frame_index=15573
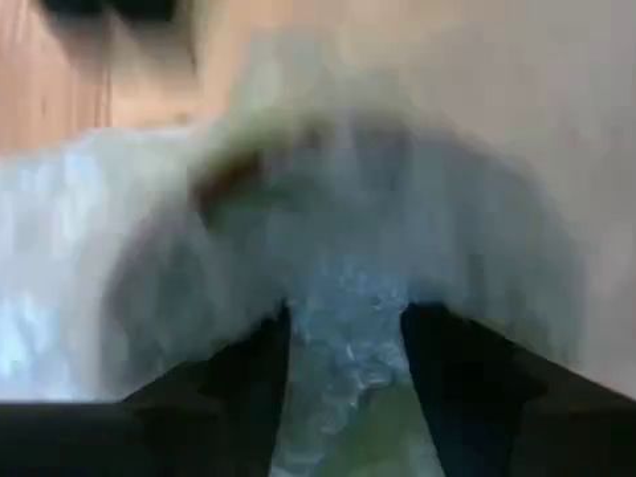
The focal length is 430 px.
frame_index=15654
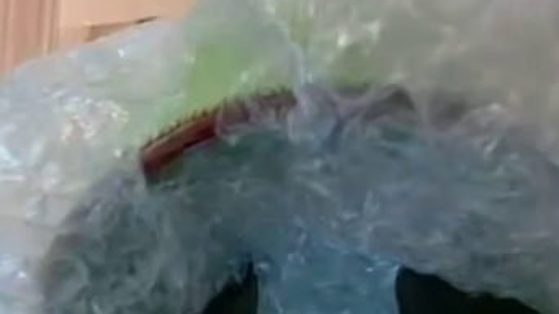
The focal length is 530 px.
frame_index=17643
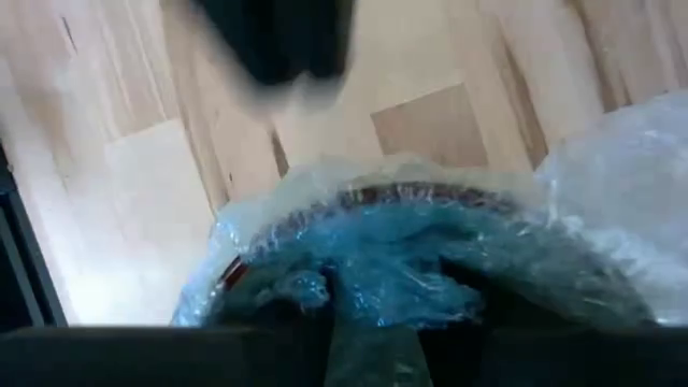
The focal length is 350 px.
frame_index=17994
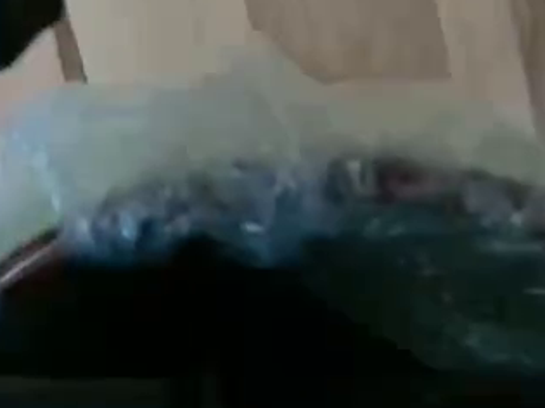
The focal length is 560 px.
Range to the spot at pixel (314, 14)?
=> 124 millimetres
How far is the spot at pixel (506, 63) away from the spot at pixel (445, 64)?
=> 13 millimetres
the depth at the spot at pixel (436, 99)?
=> 133 millimetres
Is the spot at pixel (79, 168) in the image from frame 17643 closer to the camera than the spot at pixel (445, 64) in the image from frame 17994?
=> Nope
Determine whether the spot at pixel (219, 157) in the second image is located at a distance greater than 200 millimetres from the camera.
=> Nope
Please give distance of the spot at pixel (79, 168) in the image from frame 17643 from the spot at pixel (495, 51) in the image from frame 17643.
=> 179 millimetres
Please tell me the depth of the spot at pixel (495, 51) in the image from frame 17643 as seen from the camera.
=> 132 millimetres
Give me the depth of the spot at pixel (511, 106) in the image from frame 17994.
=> 135 millimetres
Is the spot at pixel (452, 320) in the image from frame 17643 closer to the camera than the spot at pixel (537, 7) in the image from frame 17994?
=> Yep
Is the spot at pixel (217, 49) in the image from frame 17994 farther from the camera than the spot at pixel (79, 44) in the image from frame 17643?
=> Nope
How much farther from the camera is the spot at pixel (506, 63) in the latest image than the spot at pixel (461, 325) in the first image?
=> 48 millimetres
